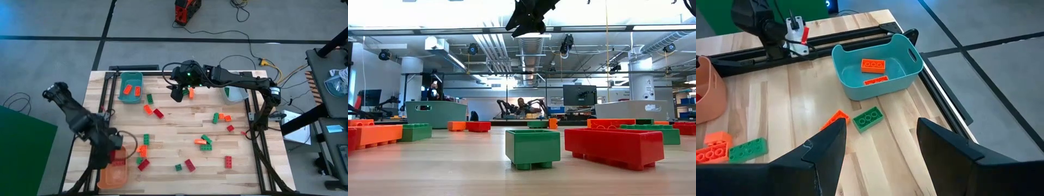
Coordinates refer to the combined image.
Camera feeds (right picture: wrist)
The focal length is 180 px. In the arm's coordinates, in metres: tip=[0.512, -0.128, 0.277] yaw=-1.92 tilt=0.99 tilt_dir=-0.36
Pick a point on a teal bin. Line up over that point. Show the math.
Teal bin: at (905, 69)
Going straight down, the gripper lands at: (872, 194)
Error right in the image ≈ 0.092 m
Error up in the image ≈ 0.307 m
Image right, in the arm's axes = (cos(yaw), sin(yaw)) = (cos(-1.92), sin(-1.92)) = (-0.342, -0.940)
Image up, in the arm's axes = (-sin(yaw), cos(yaw)) = (0.940, -0.342)
Move = error right × image right + error up × image up = 0.092 × (-0.342, -0.940) + 0.307 × (0.940, -0.342) = (0.257, -0.191) m
Target = tip + move = (0.512, -0.128) + (0.257, -0.191) = (0.769, -0.319) m
Length of the move = √(0.257² + (-0.191)²) = 0.320 m
Lined up already (within 0.02 m)? 0.320 ≥ 0.02, so no
